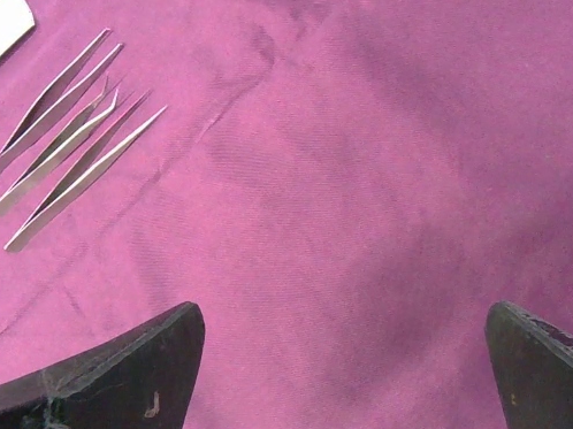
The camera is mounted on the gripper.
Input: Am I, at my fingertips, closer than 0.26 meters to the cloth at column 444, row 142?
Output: Yes.
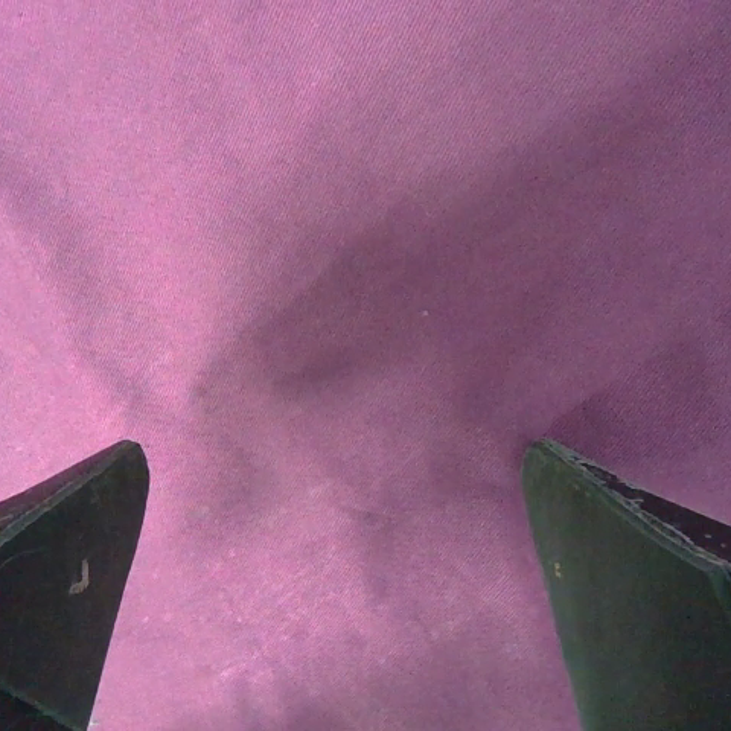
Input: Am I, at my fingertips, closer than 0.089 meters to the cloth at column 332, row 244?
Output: Yes.
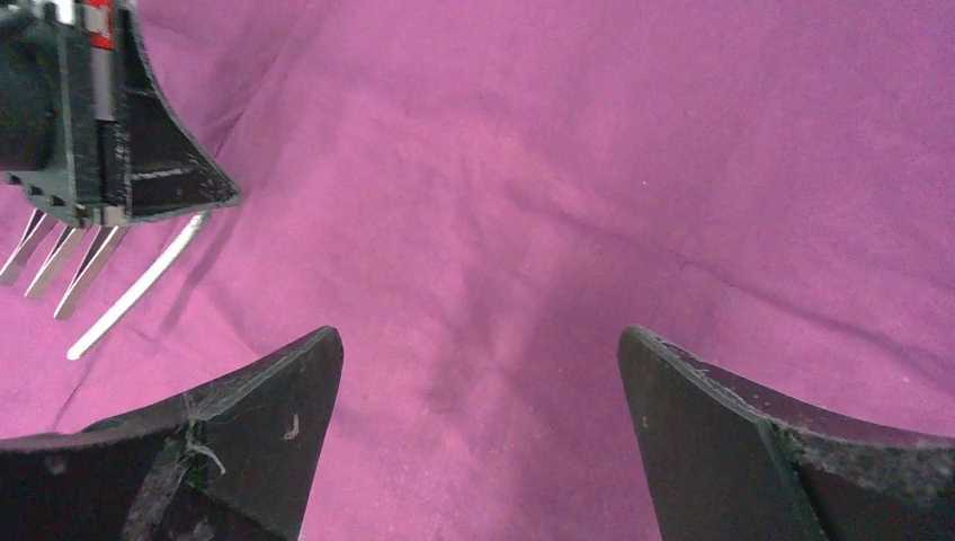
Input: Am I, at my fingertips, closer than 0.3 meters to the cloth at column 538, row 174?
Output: Yes.
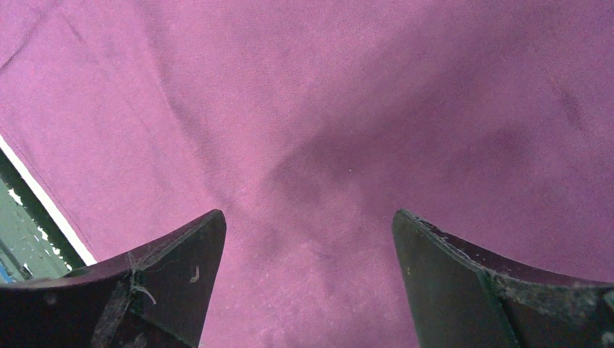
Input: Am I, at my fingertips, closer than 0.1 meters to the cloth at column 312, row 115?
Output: Yes.
